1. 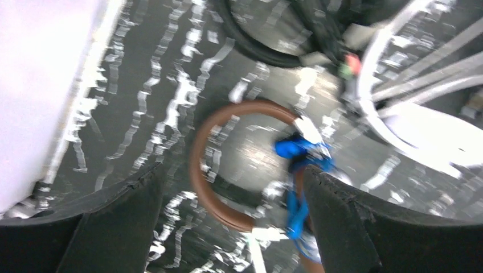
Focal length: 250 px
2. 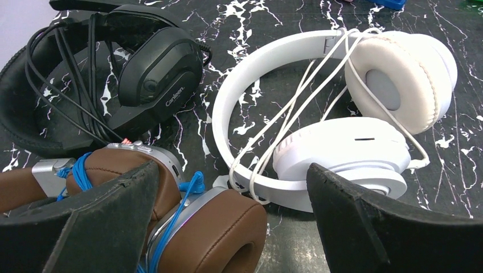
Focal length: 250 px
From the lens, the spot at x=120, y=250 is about 3.9 inches away.
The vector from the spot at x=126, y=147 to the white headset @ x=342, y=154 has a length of 5.7 inches.
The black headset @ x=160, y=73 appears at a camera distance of 7.3 inches.
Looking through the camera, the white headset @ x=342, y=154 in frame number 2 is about 5.7 inches away.
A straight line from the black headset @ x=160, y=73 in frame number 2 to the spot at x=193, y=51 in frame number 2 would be 1.5 inches long.
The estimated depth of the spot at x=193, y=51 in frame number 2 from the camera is 8.0 inches.
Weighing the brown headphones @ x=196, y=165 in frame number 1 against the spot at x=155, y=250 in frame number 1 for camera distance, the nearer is the brown headphones @ x=196, y=165 in frame number 1.
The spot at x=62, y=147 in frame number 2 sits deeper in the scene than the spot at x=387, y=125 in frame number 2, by 1.3 inches.
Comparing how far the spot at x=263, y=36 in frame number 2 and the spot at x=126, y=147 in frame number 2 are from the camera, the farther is the spot at x=263, y=36 in frame number 2.
